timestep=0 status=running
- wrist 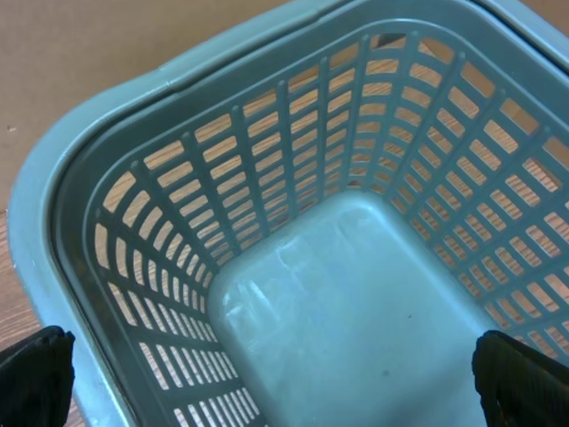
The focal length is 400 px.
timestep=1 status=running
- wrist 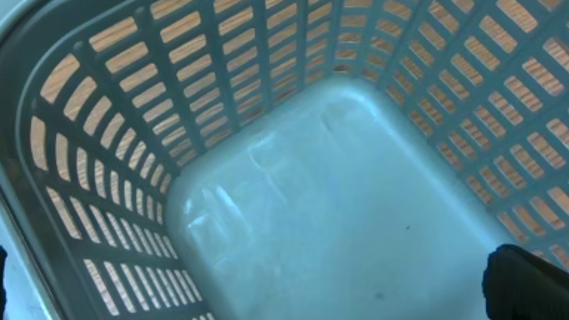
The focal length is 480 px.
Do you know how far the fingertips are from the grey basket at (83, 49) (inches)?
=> 7 inches from the fingertips.
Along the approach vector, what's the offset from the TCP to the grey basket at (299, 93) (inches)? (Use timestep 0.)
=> About 8 inches, forward only.
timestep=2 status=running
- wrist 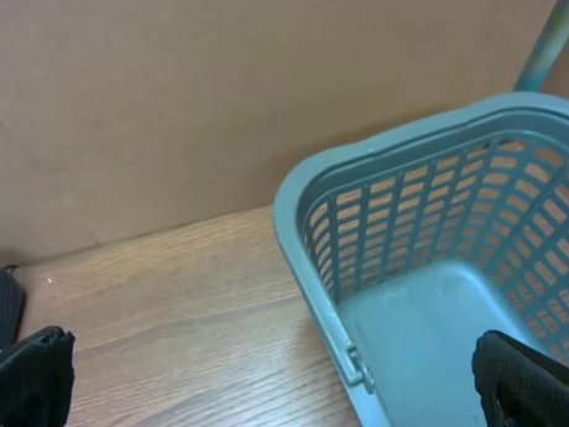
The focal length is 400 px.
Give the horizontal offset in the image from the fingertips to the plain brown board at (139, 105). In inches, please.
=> Roughly 7 inches left for the plain brown board at (139, 105).
